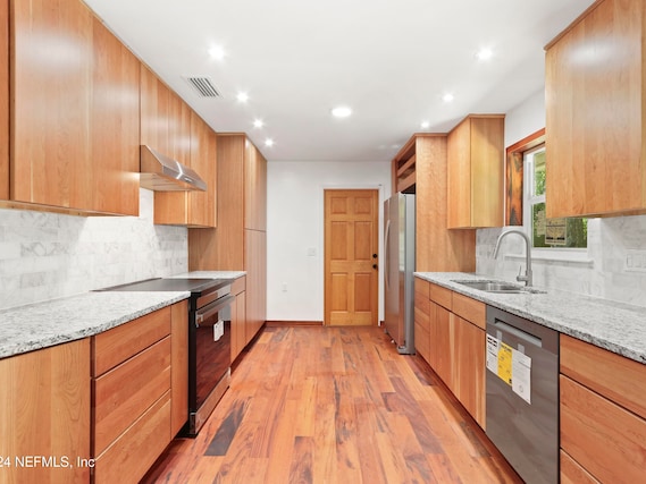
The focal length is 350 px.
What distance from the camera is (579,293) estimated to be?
83.9 inches

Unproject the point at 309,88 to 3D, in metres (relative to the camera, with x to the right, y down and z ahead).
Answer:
(-0.10, -1.17, 2.65)

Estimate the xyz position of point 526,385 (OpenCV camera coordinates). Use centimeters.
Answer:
(96, 68, 162)

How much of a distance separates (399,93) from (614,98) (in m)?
1.52

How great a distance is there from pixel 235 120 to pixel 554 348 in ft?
10.3

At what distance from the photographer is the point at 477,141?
323cm

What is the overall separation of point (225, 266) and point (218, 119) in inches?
59.3

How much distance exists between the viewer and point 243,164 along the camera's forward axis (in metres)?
3.85

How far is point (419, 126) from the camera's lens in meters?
3.50

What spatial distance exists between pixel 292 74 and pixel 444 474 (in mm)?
2627

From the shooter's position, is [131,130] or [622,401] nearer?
[622,401]

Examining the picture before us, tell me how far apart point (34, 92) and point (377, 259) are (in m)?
4.25

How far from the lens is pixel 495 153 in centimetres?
321

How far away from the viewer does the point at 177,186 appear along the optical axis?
279 centimetres

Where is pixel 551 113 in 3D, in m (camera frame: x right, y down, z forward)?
(1.28, -0.72, 1.91)

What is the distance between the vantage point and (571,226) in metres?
2.30

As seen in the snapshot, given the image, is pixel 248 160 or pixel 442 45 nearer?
pixel 442 45

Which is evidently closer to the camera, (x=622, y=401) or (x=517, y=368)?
(x=622, y=401)

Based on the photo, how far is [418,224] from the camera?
12.3 ft

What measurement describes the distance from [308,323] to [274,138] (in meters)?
2.61

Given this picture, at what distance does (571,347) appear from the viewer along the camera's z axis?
134cm

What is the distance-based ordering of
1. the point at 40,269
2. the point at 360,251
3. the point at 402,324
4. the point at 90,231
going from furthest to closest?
the point at 360,251 > the point at 402,324 > the point at 90,231 > the point at 40,269

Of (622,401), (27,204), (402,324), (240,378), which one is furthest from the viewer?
(402,324)
